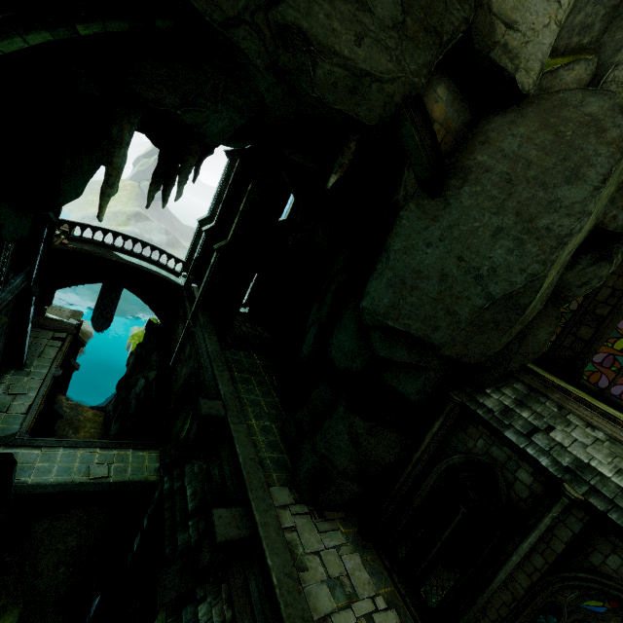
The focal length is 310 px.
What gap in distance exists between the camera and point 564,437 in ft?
25.0

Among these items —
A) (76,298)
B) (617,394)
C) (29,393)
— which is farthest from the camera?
(76,298)

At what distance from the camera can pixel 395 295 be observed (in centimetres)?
829

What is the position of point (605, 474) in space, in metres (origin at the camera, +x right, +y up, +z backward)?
(6.43, -3.56, -6.80)

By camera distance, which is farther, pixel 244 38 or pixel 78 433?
pixel 78 433

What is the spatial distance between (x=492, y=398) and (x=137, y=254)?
2698cm

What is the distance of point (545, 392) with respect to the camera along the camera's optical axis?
8531mm

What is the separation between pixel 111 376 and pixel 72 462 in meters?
18.9

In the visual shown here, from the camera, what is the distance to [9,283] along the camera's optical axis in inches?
579

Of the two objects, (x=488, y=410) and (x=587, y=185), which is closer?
(x=587, y=185)

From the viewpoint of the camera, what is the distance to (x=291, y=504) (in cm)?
1034

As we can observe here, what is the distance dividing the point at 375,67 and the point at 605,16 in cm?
571

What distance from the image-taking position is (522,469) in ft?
25.2

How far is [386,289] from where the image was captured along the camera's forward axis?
838cm

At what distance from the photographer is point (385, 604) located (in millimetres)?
8602

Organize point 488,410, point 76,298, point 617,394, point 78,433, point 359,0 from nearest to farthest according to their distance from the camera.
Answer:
point 359,0 < point 488,410 < point 617,394 < point 78,433 < point 76,298

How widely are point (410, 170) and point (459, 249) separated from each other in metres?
2.86

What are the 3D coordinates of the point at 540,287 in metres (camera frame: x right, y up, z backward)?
(4.96, 0.52, -6.74)

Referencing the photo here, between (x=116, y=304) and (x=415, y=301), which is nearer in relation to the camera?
(x=415, y=301)

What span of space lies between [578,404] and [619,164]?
570 cm

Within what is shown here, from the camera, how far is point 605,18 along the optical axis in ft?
21.9

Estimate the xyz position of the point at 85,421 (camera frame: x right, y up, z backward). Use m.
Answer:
(-17.73, -8.66, -24.41)

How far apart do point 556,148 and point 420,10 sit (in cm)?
377
